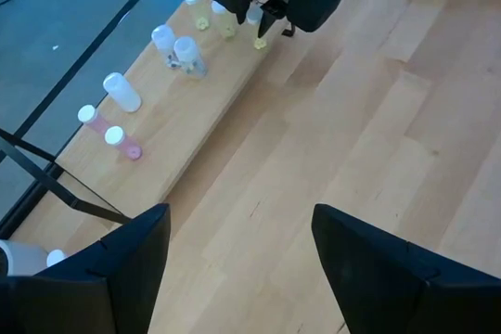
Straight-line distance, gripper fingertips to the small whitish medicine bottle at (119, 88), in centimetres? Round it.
38 centimeters.
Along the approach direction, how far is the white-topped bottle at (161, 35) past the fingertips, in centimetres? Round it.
38 centimeters.
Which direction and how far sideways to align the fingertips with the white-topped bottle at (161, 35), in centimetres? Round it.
Left by 9 centimeters.
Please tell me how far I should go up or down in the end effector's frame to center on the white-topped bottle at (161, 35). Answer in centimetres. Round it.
Up by 9 centimeters.
